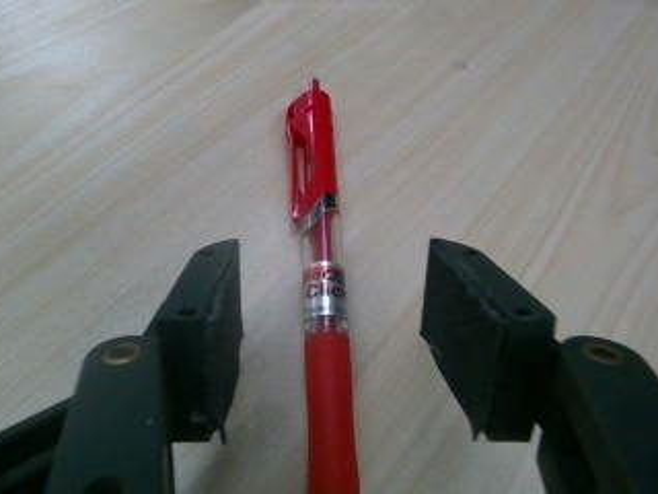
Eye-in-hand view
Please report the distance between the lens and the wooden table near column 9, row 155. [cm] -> Approximately 13.5cm.
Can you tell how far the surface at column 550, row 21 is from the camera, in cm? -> Approximately 21.9cm.
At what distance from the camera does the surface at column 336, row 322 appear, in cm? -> Approximately 11.8cm.
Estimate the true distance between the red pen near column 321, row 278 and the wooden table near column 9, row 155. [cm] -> Approximately 10.9cm.
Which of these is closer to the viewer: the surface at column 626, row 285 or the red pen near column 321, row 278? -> The red pen near column 321, row 278.
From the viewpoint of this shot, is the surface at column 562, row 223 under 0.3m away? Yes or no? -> Yes.
